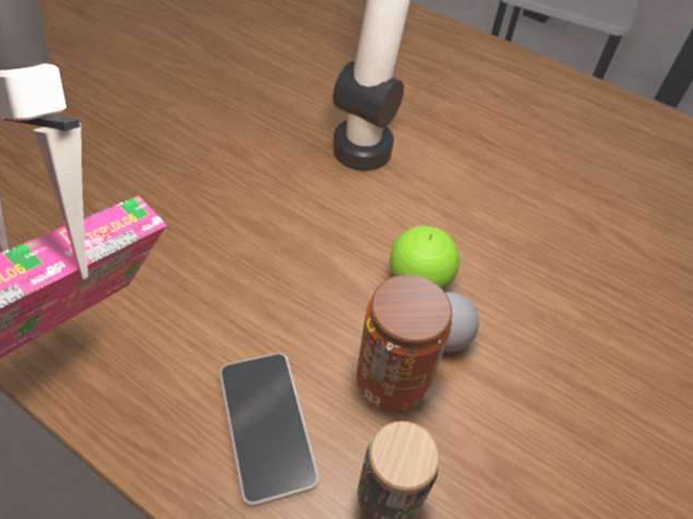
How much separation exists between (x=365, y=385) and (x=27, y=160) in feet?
1.904

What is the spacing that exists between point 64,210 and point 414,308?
303 mm

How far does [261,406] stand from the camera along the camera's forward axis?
627mm

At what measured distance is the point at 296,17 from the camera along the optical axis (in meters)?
1.136

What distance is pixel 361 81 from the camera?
789 millimetres

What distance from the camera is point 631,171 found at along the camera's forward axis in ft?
3.012

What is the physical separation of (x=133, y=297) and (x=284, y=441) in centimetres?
25.7

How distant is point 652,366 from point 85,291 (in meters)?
0.616

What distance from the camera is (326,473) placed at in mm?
595

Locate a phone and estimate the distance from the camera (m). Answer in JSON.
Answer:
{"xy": [267, 429], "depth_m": 0.611}

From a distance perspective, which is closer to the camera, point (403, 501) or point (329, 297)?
point (403, 501)

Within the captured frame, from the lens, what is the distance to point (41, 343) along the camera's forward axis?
66.7 cm

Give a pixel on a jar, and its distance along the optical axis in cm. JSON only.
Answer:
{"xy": [403, 341], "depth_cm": 53.5}

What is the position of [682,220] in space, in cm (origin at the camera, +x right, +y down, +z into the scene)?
(48.6, -5.7, 85.7)

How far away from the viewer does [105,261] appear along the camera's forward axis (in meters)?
0.470

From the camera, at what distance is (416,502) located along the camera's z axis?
0.510 m

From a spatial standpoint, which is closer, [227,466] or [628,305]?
[227,466]

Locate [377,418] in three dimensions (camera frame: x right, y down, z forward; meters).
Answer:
(0.033, 0.169, 0.635)

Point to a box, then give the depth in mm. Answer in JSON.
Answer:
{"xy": [26, 293], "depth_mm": 408}

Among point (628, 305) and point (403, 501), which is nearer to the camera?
point (403, 501)
